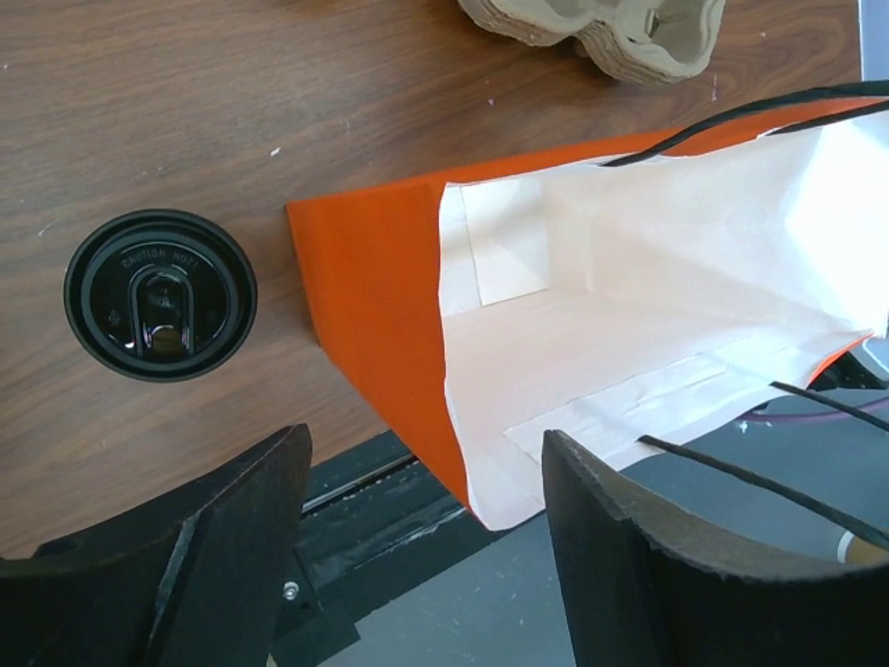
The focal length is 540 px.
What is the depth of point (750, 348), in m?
0.263
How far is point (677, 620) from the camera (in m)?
0.061
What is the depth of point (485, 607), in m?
0.511
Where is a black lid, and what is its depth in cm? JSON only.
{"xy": [159, 281], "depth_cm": 26.5}
